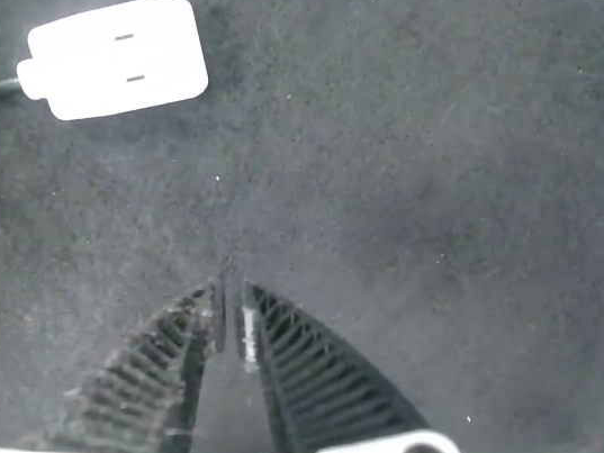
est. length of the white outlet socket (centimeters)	5.8
